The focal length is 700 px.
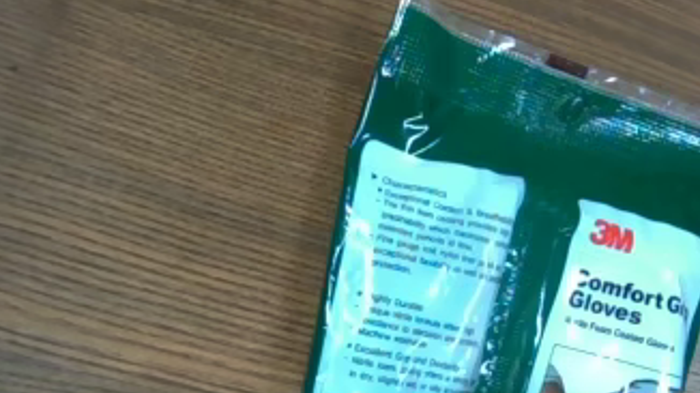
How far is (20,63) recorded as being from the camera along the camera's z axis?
18.9cm

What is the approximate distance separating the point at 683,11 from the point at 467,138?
10.5 centimetres

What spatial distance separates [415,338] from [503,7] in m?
0.11

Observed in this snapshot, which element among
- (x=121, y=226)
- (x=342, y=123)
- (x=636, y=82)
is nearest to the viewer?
(x=121, y=226)

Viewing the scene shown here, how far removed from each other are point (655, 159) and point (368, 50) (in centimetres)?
9.8

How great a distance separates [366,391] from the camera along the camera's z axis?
0.19m

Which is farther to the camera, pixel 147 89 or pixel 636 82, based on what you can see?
pixel 636 82

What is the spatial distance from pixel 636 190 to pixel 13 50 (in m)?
0.19

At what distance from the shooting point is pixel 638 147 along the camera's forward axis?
0.741 ft

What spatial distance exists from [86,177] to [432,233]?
0.10 m

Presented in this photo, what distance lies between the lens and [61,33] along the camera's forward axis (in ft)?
0.63

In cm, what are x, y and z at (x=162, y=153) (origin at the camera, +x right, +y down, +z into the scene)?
(-5.3, -1.2, 19.8)

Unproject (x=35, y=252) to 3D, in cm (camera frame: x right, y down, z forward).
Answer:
(-8.5, 1.5, 18.6)

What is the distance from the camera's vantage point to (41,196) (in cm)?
18.8

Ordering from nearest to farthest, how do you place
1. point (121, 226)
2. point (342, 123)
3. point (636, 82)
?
point (121, 226)
point (342, 123)
point (636, 82)

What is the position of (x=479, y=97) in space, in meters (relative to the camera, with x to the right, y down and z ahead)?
(0.038, -0.029, 0.212)

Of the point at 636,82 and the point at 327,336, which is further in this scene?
the point at 636,82

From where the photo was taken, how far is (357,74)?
8.53 inches

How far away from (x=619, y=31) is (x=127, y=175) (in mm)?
169

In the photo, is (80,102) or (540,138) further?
(540,138)

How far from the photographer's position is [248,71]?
0.21 meters

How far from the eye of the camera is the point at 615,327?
219 millimetres

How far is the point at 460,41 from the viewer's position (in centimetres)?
21.4
